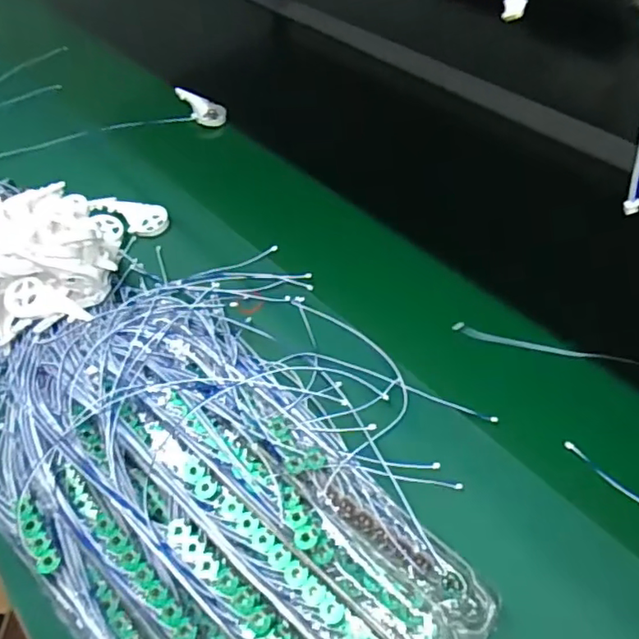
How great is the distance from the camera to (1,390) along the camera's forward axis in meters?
0.558

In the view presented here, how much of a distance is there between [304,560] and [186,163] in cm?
57.6

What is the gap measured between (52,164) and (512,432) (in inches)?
28.10

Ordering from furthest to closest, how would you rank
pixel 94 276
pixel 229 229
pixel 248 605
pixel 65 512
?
pixel 229 229 > pixel 94 276 > pixel 65 512 > pixel 248 605

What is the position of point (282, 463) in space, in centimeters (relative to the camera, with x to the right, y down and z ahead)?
(-3.1, 11.8, 46.2)

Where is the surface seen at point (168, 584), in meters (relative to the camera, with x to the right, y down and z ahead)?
(-0.115, 0.203, 0.432)

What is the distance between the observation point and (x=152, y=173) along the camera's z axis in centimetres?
79.2

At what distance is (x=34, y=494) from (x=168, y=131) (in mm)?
571

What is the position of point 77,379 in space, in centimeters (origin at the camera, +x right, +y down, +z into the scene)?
(-21.9, 5.4, 51.0)

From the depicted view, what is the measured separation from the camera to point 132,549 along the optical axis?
443mm

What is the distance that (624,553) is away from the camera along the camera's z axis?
43.0 cm

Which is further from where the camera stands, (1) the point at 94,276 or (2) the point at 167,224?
(2) the point at 167,224

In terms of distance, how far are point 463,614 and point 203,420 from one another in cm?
25.3

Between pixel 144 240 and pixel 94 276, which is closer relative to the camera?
pixel 94 276

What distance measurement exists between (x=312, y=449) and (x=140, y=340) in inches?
7.53

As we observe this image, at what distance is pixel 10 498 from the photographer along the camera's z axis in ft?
1.553

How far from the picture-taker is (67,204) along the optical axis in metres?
0.679

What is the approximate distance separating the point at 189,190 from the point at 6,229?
8.91 inches

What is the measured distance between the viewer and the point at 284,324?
593 mm

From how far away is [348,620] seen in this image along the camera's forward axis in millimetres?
407

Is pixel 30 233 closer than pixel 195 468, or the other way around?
pixel 195 468

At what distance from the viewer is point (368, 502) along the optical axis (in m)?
0.457

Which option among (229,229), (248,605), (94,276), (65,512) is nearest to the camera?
(248,605)
